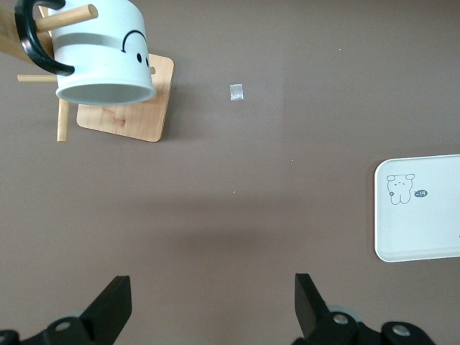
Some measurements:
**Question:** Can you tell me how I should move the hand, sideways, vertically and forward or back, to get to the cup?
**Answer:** 0.110 meters to the left / 0.154 meters up / 0.104 meters forward

